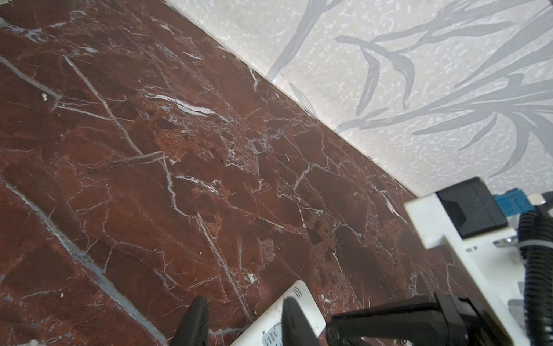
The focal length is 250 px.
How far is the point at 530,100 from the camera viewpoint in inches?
21.02

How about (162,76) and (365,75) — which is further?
(365,75)

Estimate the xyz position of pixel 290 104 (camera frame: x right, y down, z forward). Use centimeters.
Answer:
(2.5, -13.2, 51.2)

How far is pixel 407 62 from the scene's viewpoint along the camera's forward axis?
1.648 ft

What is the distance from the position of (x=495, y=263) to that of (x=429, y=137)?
20.14 inches

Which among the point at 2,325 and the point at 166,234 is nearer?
the point at 2,325

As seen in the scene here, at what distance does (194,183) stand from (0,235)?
16.9 cm

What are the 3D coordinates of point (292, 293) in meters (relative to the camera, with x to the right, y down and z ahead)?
(0.016, 0.127, 0.286)

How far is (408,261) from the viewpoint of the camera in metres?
0.51

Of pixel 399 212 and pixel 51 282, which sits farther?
pixel 399 212

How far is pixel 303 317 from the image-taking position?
8.3cm

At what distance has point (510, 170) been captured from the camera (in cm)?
65.6

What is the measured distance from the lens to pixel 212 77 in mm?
401

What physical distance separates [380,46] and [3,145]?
1.832 feet

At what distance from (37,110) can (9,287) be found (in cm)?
15.3

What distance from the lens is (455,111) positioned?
563 millimetres

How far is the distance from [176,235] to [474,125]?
640mm

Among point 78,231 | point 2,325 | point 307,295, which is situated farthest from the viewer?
point 307,295

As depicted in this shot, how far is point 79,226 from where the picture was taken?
0.647 feet

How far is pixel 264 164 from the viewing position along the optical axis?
0.38 meters

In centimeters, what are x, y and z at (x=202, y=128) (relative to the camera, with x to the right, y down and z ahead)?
(-10.6, -5.9, 33.6)

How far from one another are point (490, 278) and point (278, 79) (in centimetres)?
47.0

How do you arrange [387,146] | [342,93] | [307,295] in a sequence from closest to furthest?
[307,295] < [342,93] < [387,146]
